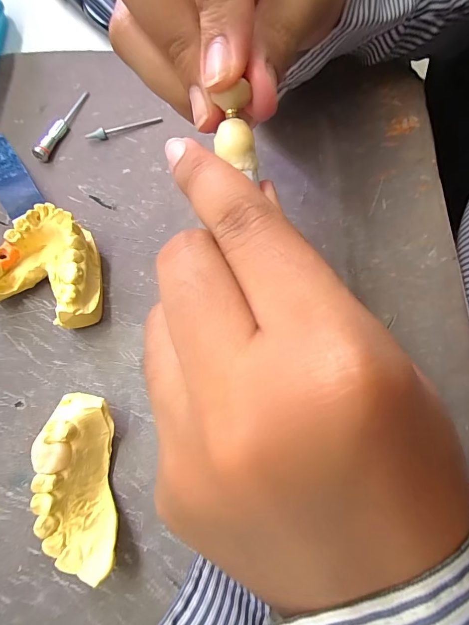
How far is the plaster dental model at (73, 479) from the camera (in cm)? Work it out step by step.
Edges: (83, 392), (81, 582)
Actual span parallel to the image plane: about 8.0 cm
Span in the image = sqrt((83 - 81)^2 + (582 - 392)^2) = 190 px
Focal length: about 360 px
Distance from the camera = focal length * actual span / span in the image = 360 * 8.0 / 190 = 15.2 cm
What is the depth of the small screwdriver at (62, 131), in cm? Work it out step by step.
Edges: (86, 91), (39, 160)
Actual span parallel to the image plane: about 5.3 cm
Span in the image = sqrt((86 - 39)^2 + (160 - 91)^2) = 83 px
Distance from the camera = focal length * actual span / span in the image = 360 * 5.3 / 83 = 23.0 cm
